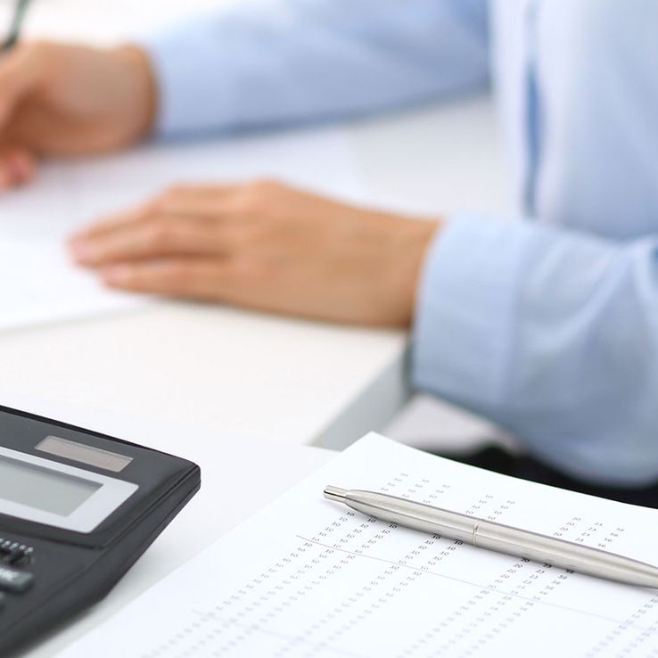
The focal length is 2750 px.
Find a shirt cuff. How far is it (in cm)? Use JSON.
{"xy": [470, 311], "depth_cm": 112.5}
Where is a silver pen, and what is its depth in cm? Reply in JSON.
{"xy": [509, 538], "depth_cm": 91.5}
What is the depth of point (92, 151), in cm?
130.9
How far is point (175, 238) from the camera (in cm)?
114.4
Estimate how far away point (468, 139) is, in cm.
134.4
